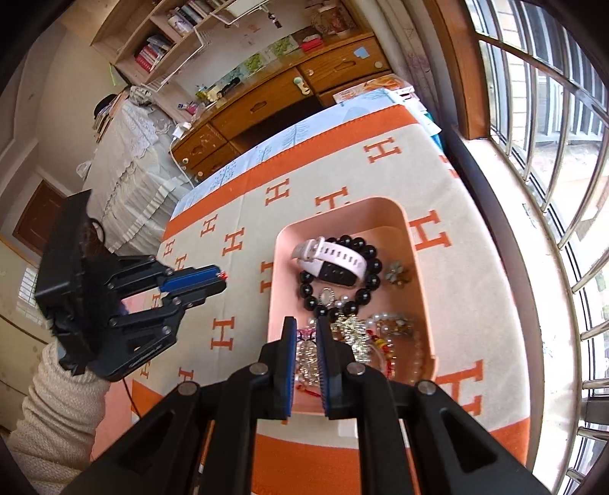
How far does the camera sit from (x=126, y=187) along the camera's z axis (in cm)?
118.0

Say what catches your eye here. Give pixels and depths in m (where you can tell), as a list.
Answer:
- pink tray (415,247)
- black bead bracelet (375,266)
- barred window (552,152)
- white-covered bed (129,167): 1.087 m
- pink-strapped watch (335,258): 0.181 m
- blanket (476,266): 0.163 m

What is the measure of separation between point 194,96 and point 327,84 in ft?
3.318

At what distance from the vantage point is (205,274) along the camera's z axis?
0.196 m

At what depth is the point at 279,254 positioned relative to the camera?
0.761ft

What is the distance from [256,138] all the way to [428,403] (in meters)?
1.227

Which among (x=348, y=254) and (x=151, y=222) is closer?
(x=348, y=254)

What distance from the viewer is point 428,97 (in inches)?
26.91

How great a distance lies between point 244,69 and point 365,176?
4.617 ft

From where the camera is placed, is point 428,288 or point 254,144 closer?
point 428,288

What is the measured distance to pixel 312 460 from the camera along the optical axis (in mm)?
157

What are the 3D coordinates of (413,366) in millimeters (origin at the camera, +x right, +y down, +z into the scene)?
(84, 81, 153)

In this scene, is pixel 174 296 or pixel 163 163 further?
pixel 163 163

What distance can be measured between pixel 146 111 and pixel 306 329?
151.9 cm

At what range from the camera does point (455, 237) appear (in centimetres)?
18.4

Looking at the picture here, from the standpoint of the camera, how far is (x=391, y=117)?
30.5 centimetres

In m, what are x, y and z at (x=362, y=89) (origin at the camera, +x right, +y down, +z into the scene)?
(0.190, -0.576, 0.601)

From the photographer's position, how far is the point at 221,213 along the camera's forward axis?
1.416ft
